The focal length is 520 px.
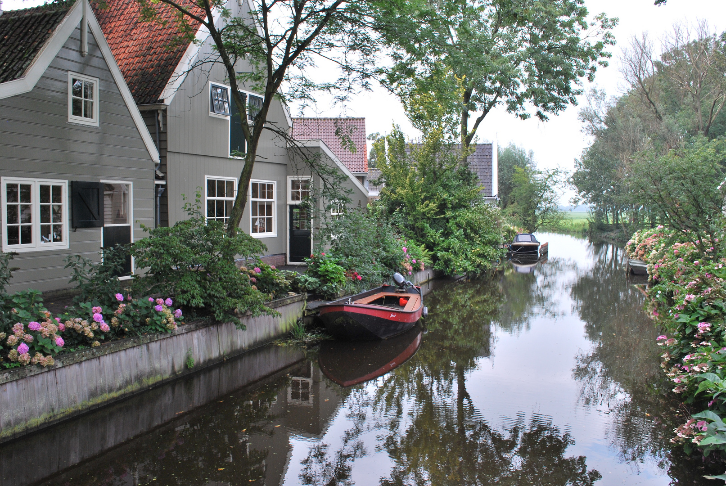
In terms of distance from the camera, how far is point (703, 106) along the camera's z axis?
37000 mm

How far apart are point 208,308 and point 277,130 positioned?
5517 millimetres

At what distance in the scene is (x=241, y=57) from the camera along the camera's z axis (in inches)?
434

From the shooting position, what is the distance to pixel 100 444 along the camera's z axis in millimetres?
6051

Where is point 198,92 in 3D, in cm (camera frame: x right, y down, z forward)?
(-424, -389, 1341)

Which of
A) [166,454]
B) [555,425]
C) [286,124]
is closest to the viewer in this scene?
[166,454]

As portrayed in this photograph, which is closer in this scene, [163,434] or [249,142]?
[163,434]

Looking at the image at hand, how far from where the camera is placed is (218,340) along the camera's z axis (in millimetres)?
8992

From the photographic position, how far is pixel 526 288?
65.4 ft

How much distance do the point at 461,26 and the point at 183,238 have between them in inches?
265

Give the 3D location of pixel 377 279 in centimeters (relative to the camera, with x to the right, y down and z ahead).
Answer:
(41, 101, 1443)

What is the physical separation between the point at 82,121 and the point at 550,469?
9914 mm

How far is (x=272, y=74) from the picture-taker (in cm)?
1109

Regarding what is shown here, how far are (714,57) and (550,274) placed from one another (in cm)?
1812

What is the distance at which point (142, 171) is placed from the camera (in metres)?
11.5

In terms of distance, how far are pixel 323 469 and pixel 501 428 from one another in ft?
8.40

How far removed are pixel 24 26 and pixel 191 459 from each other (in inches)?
349

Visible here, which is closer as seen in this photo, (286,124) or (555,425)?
(555,425)

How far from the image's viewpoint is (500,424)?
7031 mm

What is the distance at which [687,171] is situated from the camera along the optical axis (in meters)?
11.7

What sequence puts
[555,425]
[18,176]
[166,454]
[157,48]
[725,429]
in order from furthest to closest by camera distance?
[157,48] > [18,176] > [555,425] > [166,454] > [725,429]

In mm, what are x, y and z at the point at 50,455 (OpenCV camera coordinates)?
(-3411, 2322, 5672)

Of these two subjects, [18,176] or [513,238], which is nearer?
[18,176]
